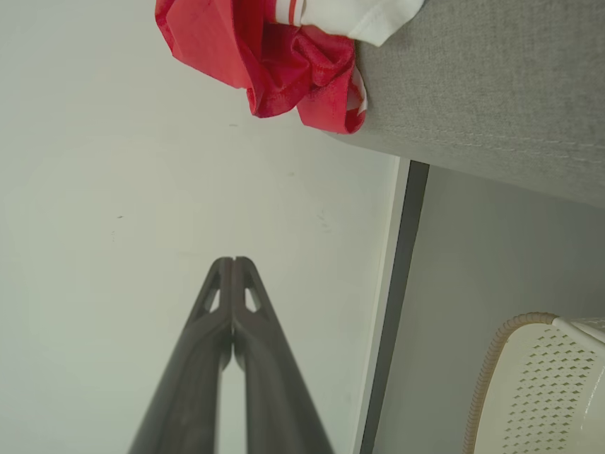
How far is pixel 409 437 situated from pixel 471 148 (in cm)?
81.0

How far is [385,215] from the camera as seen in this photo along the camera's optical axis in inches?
28.75

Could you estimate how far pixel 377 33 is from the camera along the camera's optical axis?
0.196 meters

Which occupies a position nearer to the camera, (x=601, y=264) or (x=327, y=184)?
(x=601, y=264)

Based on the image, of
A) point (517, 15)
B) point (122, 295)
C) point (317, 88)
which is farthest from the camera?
point (122, 295)

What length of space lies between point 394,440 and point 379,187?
633mm

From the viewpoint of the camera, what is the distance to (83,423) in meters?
0.698

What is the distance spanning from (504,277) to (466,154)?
42.7 centimetres

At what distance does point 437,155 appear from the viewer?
0.260 m

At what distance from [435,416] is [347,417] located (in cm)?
28.5

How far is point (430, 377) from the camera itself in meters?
0.735

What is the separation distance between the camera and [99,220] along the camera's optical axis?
573 mm

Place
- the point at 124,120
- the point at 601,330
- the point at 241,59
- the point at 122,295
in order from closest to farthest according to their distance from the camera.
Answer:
the point at 241,59
the point at 601,330
the point at 124,120
the point at 122,295

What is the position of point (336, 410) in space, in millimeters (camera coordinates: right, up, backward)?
(93, -494, -903)

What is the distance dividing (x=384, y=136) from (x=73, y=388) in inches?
31.72

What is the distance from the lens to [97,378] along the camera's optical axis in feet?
2.196

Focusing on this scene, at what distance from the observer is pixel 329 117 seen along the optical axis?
275mm

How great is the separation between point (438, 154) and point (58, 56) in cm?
55.0

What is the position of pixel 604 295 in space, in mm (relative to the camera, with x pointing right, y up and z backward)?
(357, -82, -444)

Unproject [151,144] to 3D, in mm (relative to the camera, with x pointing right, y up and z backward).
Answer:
(-255, 141, -560)

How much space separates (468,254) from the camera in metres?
0.641

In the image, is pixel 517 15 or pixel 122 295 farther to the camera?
pixel 122 295

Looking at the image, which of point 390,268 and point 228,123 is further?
point 390,268
